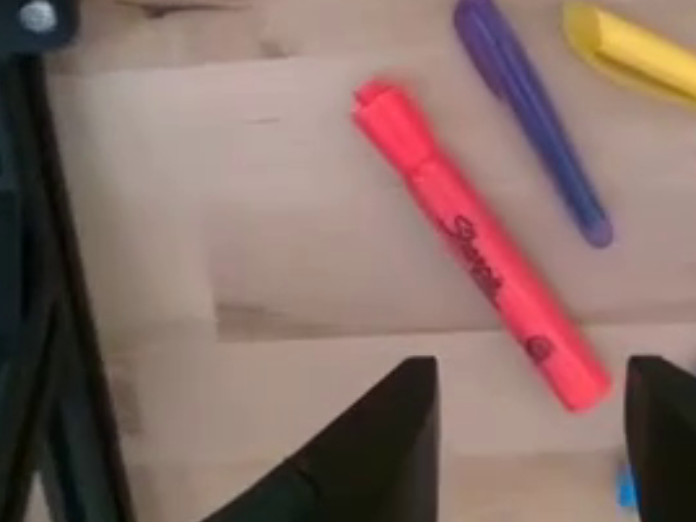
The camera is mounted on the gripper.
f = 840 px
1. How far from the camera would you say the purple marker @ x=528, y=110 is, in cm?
I'd say 25.1 centimetres.
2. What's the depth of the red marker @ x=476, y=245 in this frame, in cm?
The red marker @ x=476, y=245 sits about 26.1 centimetres away.
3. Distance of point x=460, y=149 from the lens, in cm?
That's 26.1 centimetres.
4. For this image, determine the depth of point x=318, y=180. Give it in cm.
That's 27.2 centimetres.
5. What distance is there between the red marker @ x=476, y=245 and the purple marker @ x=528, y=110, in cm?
~4.4 centimetres
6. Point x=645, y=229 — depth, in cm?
About 25.9 centimetres from the camera.
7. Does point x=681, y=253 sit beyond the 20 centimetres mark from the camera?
yes
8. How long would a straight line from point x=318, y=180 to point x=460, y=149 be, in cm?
About 4.7 centimetres.
